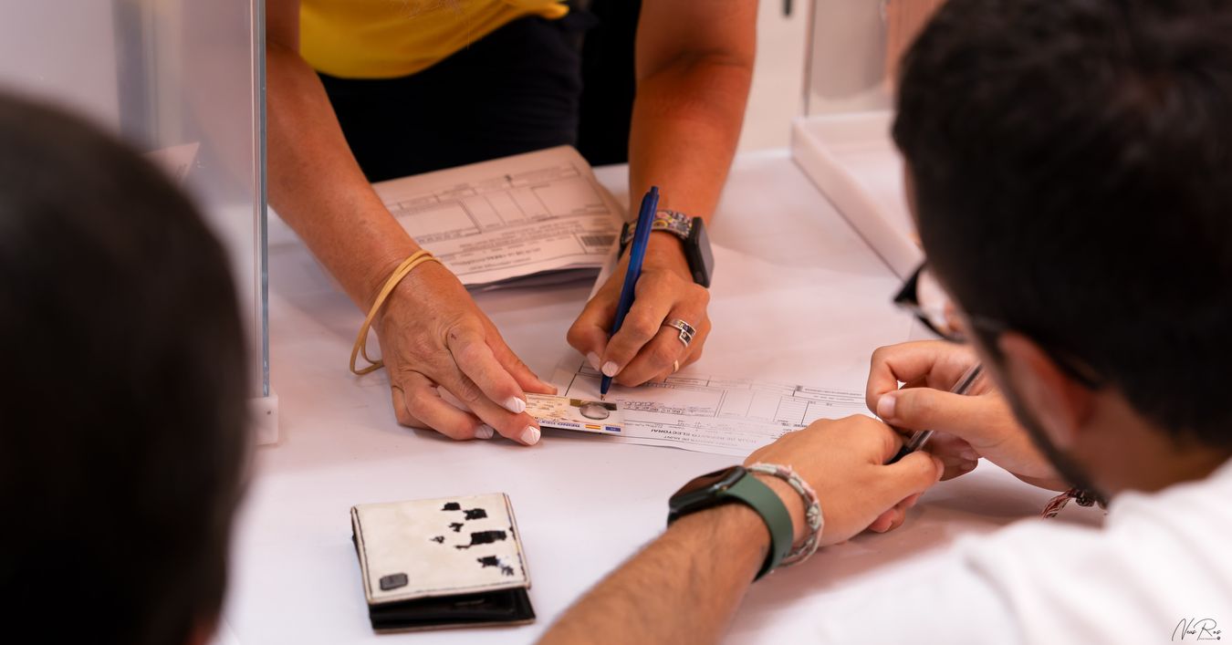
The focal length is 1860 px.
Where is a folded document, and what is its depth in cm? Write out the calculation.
Position in the image: (511, 217)
Edge pixels: (386, 204), (620, 224)
Apparent span = √((620 − 386)² + (224 − 204)²) = 235 px
True span ≈ 16.6 cm
Distance from the camera = focal length × true span / apparent span = 1860 × 16.6 / 235 = 131.4 cm
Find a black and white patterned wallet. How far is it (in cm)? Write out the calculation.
Position in the image: (443, 563)
Edge pixels: (356, 552), (528, 575)
Apparent span = √((528 − 356)² + (575 − 552)²) = 174 px
True span ≈ 9.0 cm
Distance from the camera = focal length × true span / apparent span = 1860 × 9.0 / 174 = 96.2 cm
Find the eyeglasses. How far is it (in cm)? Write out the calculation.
Position in the image: (956, 324)
Edge pixels: (900, 289), (1104, 383)
Apparent span = √((1104 − 900)² + (383 − 289)²) = 225 px
True span ≈ 11.1 cm
Distance from the camera = focal length × true span / apparent span = 1860 × 11.1 / 225 = 91.8 cm
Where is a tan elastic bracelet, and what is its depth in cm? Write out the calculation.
Position in the image: (377, 306)
Edge pixels: (351, 370), (421, 250)
Apparent span = √((421 − 351)² + (370 − 250)²) = 139 px
True span ≈ 8.9 cm
Distance from the camera = focal length × true span / apparent span = 1860 × 8.9 / 139 = 119.1 cm
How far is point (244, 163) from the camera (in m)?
1.055
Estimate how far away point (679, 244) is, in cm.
127.1
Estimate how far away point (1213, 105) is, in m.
0.767
